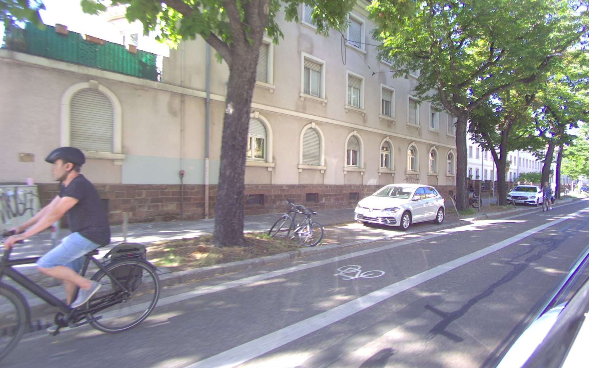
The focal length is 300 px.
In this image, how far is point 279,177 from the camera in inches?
491

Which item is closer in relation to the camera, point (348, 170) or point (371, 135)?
point (348, 170)

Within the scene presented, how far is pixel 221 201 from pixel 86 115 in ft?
16.8

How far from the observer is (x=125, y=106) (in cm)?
875

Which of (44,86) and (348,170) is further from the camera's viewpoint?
(348,170)

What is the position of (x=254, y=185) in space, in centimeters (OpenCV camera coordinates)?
(-139, 18, 1159)

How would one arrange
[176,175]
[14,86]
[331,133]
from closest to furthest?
[14,86]
[176,175]
[331,133]

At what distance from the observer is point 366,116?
1623 centimetres

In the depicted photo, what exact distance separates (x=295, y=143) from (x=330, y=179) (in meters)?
2.69

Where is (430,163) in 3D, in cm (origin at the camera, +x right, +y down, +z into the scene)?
(970, -111, 2106)

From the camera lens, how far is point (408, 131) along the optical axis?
19.2m

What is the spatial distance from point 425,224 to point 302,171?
5.30m

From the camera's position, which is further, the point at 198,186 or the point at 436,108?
the point at 436,108

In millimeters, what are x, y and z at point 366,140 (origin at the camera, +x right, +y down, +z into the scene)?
(4021, -2047, 16235)

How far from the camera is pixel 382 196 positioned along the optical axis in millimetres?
10300

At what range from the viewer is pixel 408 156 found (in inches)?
752

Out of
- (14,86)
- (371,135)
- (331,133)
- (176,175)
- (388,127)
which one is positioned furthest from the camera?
(388,127)

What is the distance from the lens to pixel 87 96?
8.24 metres

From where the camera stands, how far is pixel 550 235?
865 centimetres

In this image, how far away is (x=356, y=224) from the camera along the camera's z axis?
10.4 meters

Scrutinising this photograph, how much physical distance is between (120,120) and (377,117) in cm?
1280

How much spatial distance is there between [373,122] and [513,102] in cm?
829

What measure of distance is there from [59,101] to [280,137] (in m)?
7.19
